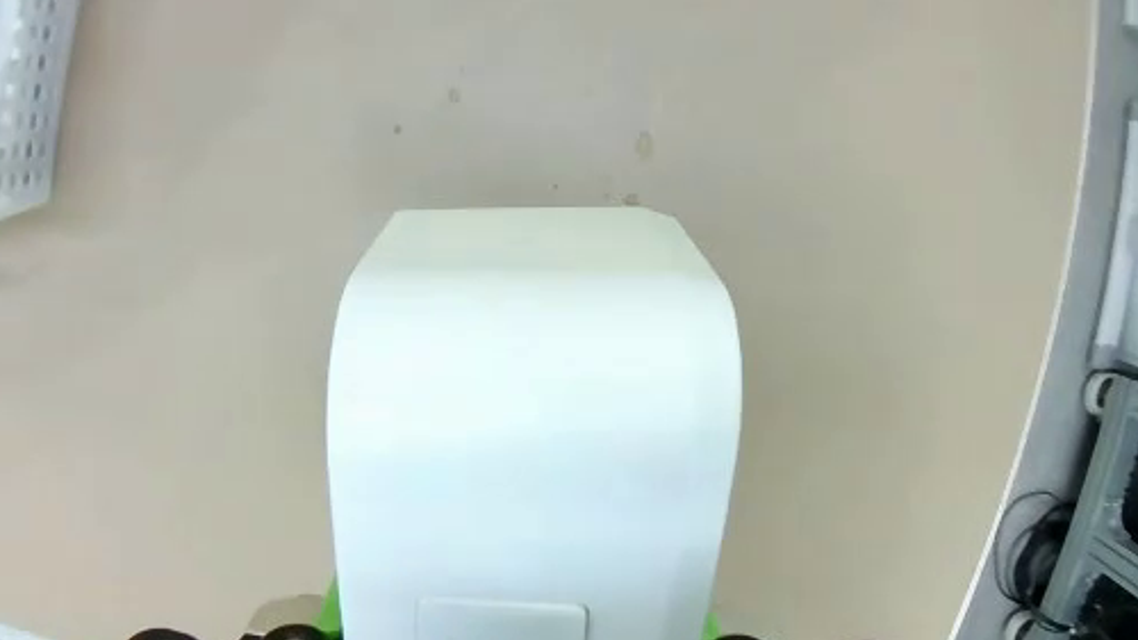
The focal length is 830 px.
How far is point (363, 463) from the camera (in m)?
0.087
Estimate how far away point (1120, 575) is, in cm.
102.5
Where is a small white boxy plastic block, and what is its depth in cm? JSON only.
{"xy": [535, 363], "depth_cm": 8.5}
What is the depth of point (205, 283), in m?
0.299
